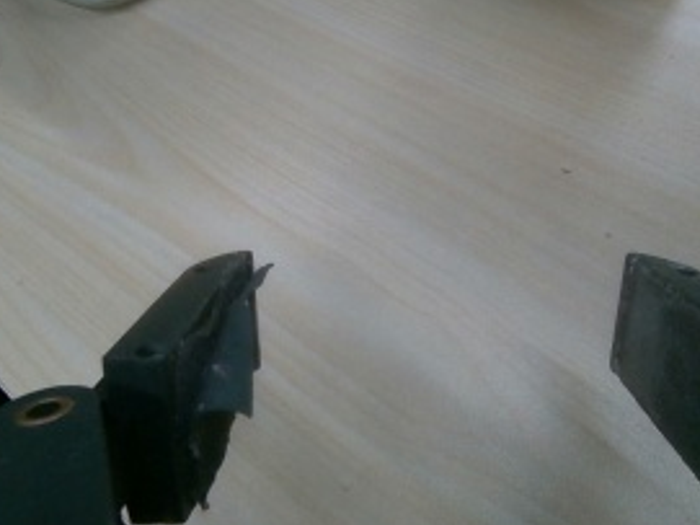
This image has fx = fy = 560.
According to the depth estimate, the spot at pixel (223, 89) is 182 millimeters from the camera.
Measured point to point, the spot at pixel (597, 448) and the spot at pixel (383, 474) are 46 millimeters apart.
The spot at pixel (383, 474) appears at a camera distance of 122 millimeters.
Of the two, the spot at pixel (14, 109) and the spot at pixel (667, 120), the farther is the spot at pixel (14, 109).
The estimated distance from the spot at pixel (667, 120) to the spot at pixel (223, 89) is 134 millimeters.
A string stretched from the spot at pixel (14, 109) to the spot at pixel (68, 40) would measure 34 millimeters.
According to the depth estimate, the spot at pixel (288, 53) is 185 millimeters from the camera.
